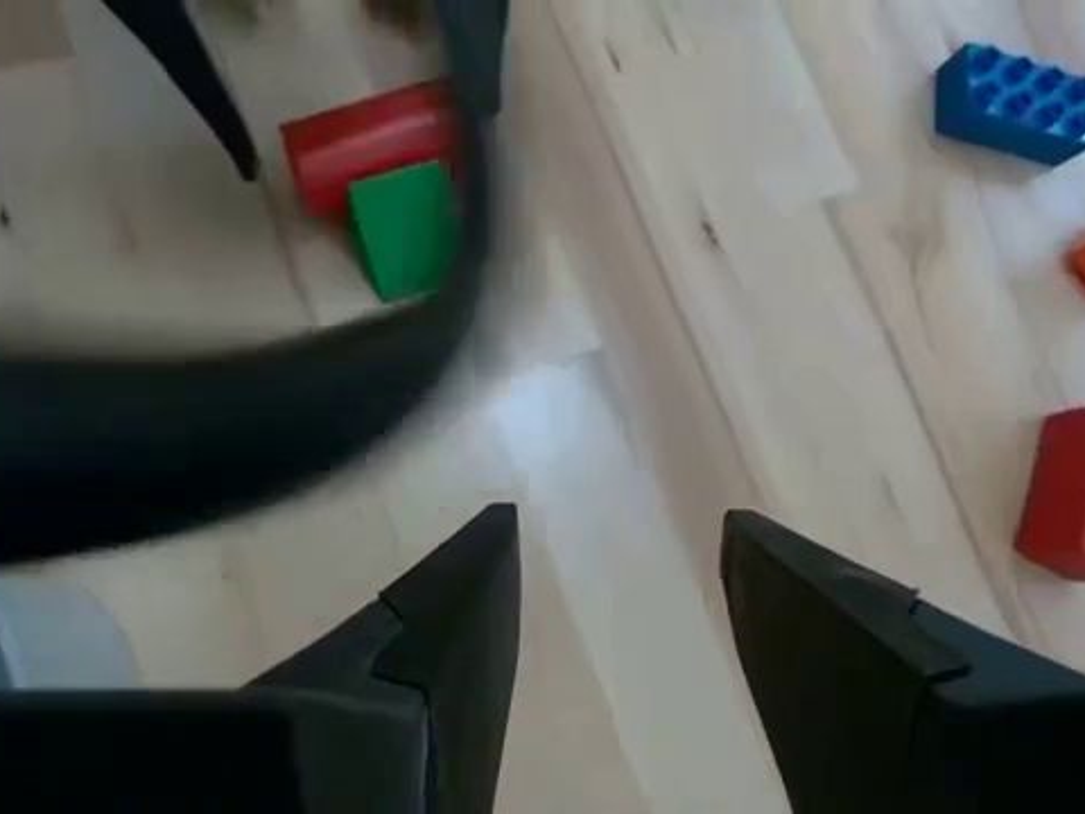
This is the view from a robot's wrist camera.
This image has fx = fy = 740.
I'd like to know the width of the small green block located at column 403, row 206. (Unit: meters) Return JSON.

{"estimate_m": 0.033}

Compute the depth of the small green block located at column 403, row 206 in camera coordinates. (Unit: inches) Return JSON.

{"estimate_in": 9.1}

